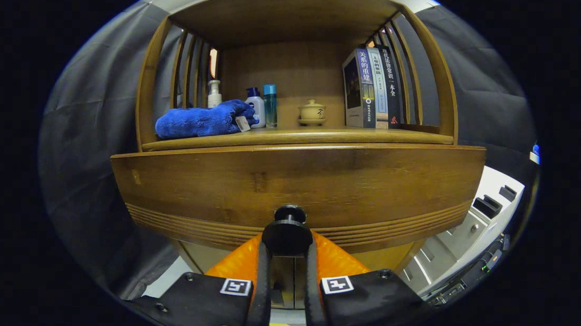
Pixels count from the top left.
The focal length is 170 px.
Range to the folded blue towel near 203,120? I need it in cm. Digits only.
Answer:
25.1
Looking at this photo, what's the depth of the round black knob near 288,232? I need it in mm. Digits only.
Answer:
116
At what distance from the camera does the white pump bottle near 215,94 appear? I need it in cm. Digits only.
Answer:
46.0
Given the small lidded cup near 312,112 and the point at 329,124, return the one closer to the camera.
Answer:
small lidded cup near 312,112
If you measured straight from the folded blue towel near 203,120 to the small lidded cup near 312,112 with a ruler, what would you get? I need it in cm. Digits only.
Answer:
30.8
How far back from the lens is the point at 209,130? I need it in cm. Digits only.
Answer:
25.7
